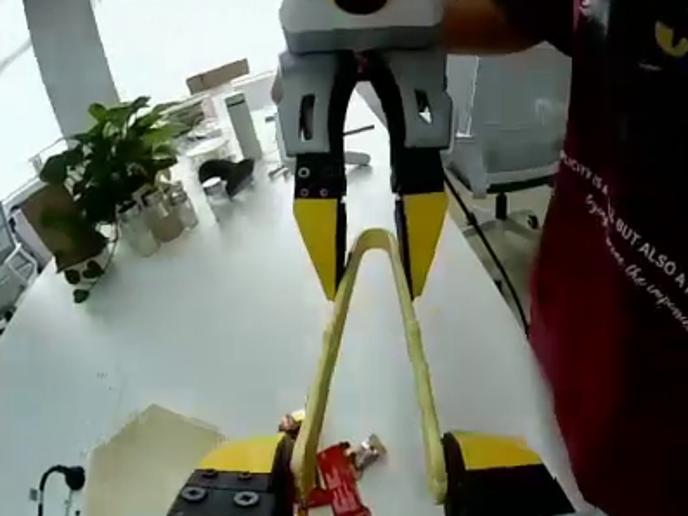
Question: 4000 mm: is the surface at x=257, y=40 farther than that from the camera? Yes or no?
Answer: no

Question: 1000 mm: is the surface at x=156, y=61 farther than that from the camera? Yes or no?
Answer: yes

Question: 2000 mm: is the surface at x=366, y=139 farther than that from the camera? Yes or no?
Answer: no

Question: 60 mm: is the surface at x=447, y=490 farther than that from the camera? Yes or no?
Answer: yes

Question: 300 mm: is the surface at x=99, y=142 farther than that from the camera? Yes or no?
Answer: yes

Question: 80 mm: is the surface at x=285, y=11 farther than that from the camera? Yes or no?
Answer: yes

